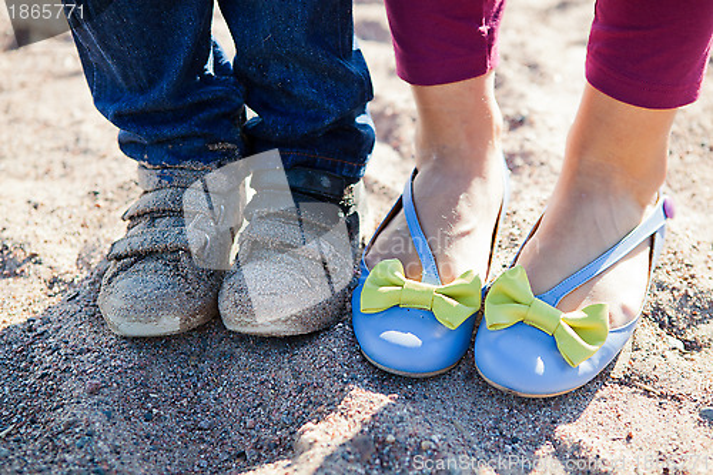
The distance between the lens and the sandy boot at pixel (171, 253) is 751 mm.
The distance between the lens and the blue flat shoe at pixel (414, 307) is 711 mm.
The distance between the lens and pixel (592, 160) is 724 mm.
